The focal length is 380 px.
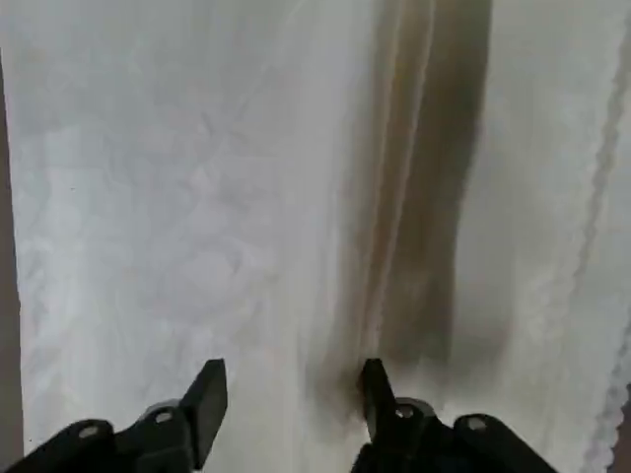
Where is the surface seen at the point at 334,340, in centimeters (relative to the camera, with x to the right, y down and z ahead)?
(0.7, 4.3, 15.9)

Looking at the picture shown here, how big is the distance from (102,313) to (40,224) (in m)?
0.092

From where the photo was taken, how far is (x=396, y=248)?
14.2cm

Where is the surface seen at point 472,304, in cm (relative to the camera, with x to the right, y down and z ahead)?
(5.3, 2.2, 13.0)

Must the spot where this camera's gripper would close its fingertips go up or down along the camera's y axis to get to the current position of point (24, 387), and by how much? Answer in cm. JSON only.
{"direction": "down", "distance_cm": 7.5}

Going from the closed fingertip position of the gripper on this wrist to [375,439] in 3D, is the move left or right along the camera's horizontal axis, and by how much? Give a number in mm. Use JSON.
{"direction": "right", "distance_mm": 23}

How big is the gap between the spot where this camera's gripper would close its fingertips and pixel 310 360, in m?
0.013

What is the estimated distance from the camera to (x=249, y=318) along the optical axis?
0.610ft

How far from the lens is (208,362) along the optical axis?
0.141m

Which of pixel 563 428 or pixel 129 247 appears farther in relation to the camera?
pixel 129 247

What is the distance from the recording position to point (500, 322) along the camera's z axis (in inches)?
4.95

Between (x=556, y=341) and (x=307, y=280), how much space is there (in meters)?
0.093

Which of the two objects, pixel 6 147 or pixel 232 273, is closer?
pixel 232 273

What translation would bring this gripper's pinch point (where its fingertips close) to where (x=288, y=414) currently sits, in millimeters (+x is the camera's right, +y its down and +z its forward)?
(-5, 29, 24)

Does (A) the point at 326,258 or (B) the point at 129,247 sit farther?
(B) the point at 129,247

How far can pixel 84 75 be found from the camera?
0.783 ft

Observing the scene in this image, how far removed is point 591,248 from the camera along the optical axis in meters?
0.113

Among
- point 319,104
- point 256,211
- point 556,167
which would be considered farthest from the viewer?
point 256,211

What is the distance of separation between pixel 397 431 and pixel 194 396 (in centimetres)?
6.2

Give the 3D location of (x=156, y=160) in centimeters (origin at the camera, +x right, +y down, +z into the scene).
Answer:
(-9.0, -4.4, 21.4)

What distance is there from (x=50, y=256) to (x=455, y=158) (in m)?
0.293

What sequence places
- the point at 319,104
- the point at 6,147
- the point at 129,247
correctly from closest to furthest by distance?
the point at 319,104 → the point at 129,247 → the point at 6,147

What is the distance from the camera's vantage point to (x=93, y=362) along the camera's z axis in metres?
0.271

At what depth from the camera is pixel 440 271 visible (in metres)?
0.134

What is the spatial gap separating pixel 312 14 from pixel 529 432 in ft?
0.567

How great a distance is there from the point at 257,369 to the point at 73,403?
0.200m

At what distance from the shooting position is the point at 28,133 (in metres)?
0.280
